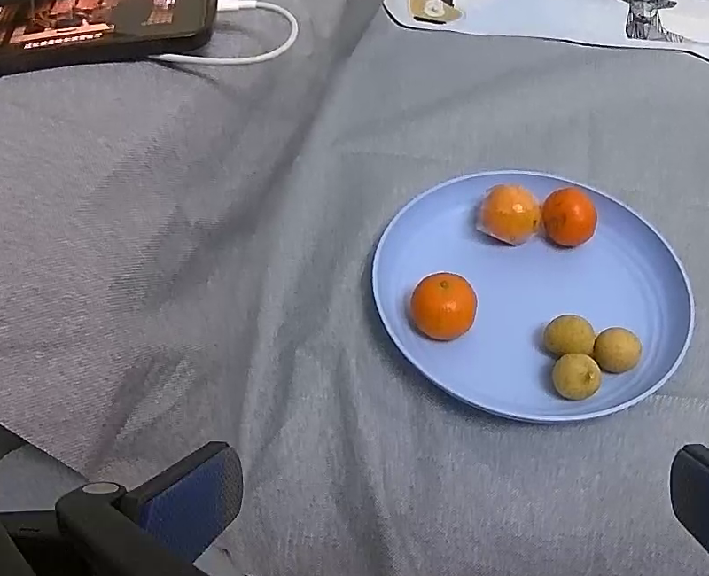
From the camera's point of view, how much farther is the spot at pixel (519, 20) than the spot at pixel (592, 217)? Report lengths in centimetres.
23.1 centimeters
From the camera's point of view, how much farther is the spot at pixel (377, 73) than the spot at pixel (483, 226)? Report lengths in centimetres.
14.0 centimeters
From the camera's point of view, how much farther is the spot at pixel (251, 20) than the spot at pixel (673, 572)? Report lengths in centimetres.
5.9 centimeters
Determine whether the spot at pixel (391, 315) is located at a distance greater than 60 centimeters from the camera. (Y/N)
N
